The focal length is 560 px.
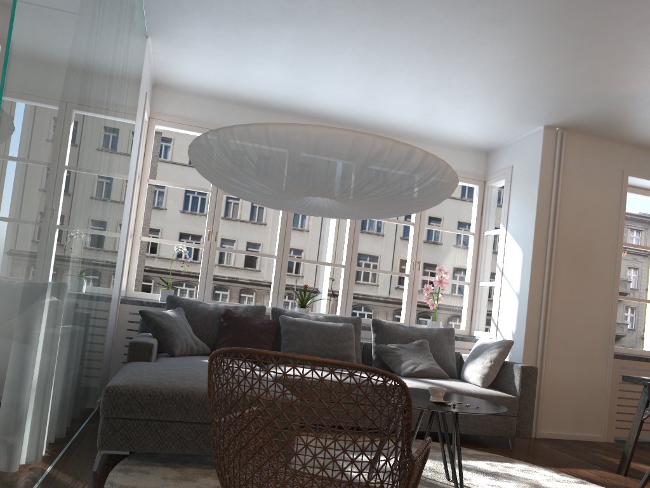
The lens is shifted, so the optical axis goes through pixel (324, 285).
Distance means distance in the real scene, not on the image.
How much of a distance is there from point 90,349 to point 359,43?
2.73 m

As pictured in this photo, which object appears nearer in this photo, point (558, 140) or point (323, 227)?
point (558, 140)

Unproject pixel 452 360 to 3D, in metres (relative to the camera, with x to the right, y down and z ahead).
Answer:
(1.15, 0.67, 5.06)

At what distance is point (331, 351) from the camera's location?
15.1 feet

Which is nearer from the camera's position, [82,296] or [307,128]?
[307,128]

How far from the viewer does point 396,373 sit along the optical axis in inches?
182

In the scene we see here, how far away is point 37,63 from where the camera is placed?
1.63m

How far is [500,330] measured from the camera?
211 inches

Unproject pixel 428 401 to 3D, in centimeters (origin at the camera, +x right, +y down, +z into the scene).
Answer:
(52, 58, 284)

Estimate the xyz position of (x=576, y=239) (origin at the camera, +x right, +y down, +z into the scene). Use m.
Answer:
(2.30, -0.43, 5.14)

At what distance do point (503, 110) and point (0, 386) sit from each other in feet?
14.5

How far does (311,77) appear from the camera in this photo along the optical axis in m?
4.62

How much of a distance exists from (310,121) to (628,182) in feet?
10.4

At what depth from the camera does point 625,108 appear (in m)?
4.54

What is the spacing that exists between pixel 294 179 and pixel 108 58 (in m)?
1.09

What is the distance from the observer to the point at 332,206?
321cm

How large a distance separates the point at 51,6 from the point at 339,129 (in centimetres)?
115

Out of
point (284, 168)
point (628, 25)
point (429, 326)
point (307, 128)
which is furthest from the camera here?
point (429, 326)

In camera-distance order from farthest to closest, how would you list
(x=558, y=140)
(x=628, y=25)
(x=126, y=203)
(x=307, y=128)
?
(x=558, y=140)
(x=126, y=203)
(x=628, y=25)
(x=307, y=128)

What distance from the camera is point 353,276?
18.3ft

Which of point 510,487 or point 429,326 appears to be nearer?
point 510,487

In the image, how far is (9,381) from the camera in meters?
1.76

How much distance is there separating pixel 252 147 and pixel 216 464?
138 cm
